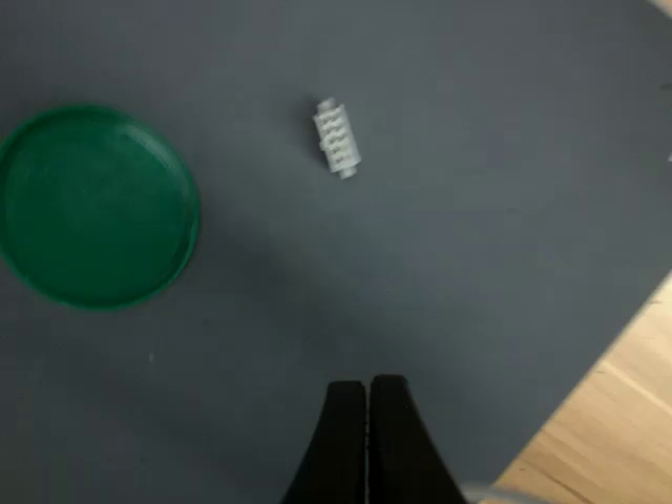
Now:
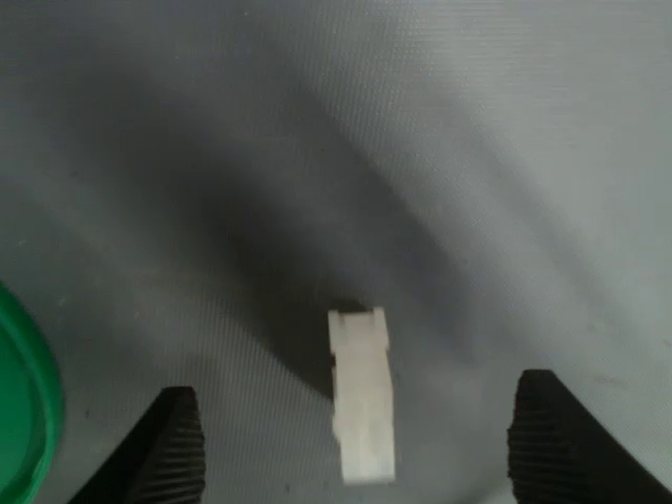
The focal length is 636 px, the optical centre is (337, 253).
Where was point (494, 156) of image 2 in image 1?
[360, 33]
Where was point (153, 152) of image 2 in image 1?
[211, 64]
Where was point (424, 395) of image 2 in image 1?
[364, 164]
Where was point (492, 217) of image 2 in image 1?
[368, 62]
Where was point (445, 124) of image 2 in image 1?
[334, 22]
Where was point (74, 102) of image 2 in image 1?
[175, 48]
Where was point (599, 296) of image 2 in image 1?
[432, 91]
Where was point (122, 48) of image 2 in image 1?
[192, 21]
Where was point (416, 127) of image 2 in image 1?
[321, 27]
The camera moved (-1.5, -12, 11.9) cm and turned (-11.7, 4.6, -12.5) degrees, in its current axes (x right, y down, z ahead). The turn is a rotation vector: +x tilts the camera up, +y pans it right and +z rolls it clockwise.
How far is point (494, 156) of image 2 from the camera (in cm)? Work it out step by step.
Match in image 1: (360, 33)
Lens distortion: small
With the camera's turn undone = (360, 33) rotated by (11.7, -4.6, 12.5) degrees = (376, -118)
Shift in y = -118 - 156 = -274 px
Pixels from centre = -118 - 253 = -371 px
Depth = (focal length * move down - pixels from centre * move ahead) / shift = (636 * (-12) - (-371) * 11.9) / (-274) = (-7632 - (-4414.9)) / (-274) = -3217.1 / (-274) = 11.7 cm
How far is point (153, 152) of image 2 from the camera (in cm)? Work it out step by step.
Match in image 1: (211, 64)
Lens distortion: small
With the camera's turn undone = (211, 64) rotated by (11.7, -4.6, 12.5) degrees = (207, -125)
Shift in y = -125 - 152 = -277 px
Pixels from centre = -125 - 253 = -378 px
Depth = (focal length * move down - pixels from centre * move ahead) / shift = (636 * (-12) - (-378) * 11.9) / (-277) = (-7632 - (-4498.2)) / (-277) = -3133.8 / (-277) = 11.3 cm
